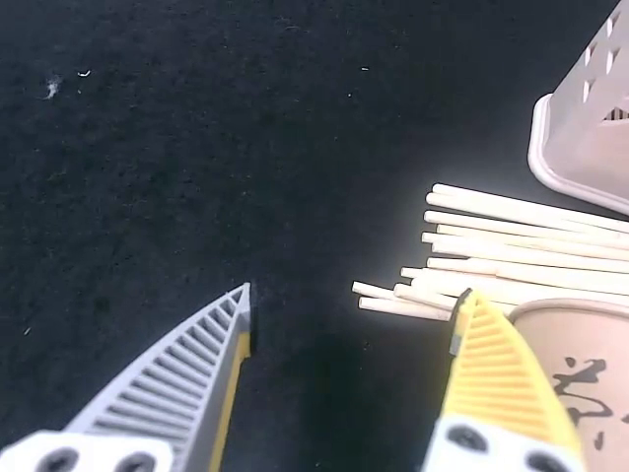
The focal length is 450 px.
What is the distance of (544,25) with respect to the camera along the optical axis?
29.1 cm

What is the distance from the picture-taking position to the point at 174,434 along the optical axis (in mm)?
83

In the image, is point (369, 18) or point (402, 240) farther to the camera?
point (369, 18)

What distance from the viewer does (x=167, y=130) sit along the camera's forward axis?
0.221m

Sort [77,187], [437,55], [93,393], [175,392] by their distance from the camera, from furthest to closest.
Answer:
[437,55] > [77,187] > [93,393] > [175,392]

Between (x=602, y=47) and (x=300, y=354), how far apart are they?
18.5 cm

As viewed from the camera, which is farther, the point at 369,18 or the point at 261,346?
the point at 369,18

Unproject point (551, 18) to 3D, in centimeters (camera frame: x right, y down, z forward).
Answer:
(15.5, -14.2, 29.5)

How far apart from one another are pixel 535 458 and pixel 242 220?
153 mm

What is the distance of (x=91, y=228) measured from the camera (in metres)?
0.194

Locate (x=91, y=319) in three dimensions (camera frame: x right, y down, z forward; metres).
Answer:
(-0.088, 0.033, 0.177)

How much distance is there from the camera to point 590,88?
20.3cm

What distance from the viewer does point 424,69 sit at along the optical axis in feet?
0.854

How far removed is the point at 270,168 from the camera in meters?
0.218

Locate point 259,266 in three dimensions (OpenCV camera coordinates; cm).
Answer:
(-2.4, 1.3, 19.5)

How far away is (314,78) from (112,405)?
0.673 feet

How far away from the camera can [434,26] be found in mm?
279

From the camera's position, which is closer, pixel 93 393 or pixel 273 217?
pixel 93 393

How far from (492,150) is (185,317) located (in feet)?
0.574

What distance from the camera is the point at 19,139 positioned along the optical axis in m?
0.210

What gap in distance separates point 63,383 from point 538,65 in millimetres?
297

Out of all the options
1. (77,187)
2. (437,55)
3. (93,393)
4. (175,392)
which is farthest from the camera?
(437,55)

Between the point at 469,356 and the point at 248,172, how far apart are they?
0.139 m
